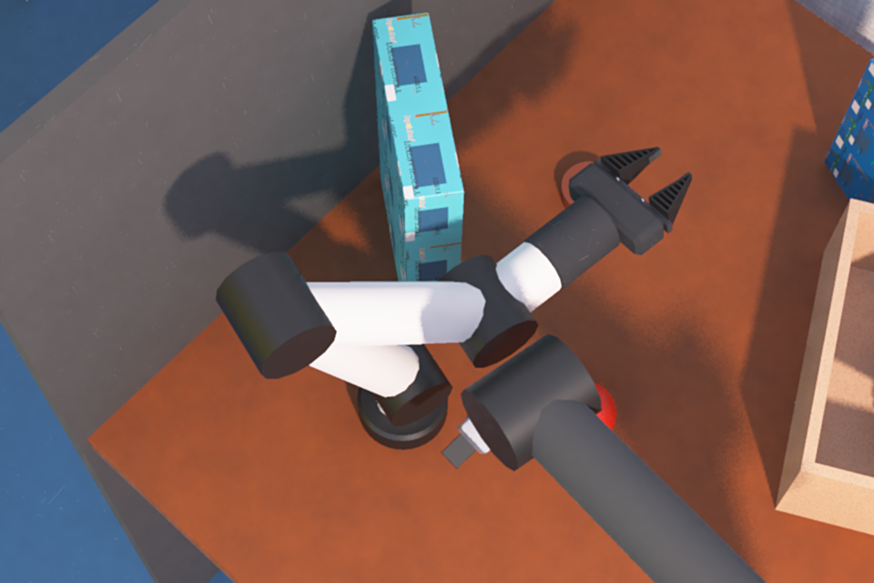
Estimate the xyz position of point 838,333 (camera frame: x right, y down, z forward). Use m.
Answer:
(0.423, 0.045, 1.681)

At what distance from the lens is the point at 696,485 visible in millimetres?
1612

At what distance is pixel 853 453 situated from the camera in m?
1.624

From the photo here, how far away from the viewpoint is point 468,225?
5.695ft

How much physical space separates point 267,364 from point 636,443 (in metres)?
0.511

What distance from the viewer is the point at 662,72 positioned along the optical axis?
182.1 centimetres

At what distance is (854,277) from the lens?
67.27 inches

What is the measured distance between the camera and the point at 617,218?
1459 millimetres

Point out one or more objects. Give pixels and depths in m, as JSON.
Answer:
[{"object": "box", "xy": [416, 150], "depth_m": 1.428}]

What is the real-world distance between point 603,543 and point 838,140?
1.672 feet

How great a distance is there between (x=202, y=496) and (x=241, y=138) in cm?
37.8

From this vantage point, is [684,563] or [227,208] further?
[227,208]

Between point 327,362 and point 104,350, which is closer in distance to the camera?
point 327,362

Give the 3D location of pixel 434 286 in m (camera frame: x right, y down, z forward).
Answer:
(-0.002, -0.004, 1.389)

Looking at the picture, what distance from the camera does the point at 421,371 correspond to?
1525 millimetres

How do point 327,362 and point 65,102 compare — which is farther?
point 327,362

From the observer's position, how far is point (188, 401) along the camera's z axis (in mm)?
1647

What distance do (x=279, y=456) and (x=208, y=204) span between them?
0.930ft
